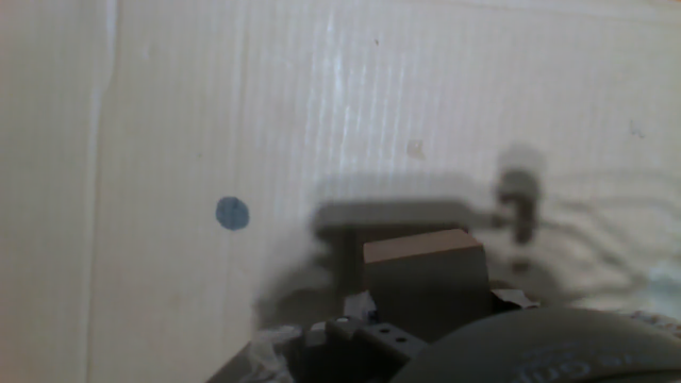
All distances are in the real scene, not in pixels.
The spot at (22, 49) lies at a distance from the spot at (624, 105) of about 14.7 inches.
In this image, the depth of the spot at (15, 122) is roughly 11.9 inches.
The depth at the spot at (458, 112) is 11.9 inches.
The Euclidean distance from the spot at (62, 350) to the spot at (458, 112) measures 11.8 inches.
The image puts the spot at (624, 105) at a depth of 11.8 inches.
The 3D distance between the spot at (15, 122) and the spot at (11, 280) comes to 4.0 inches.
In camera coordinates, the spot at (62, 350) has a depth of 12.5 inches.
